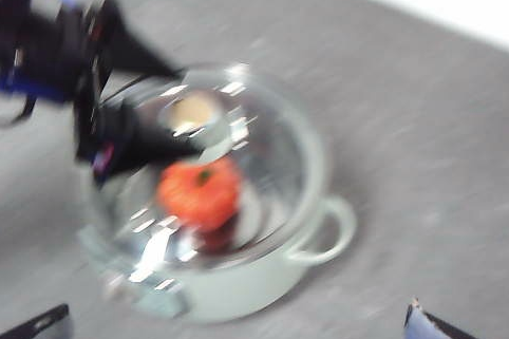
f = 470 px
Which is closer to your fingertips, the pot seen at 243,260 or the orange pumpkin seen at 199,194?
Answer:
The pot
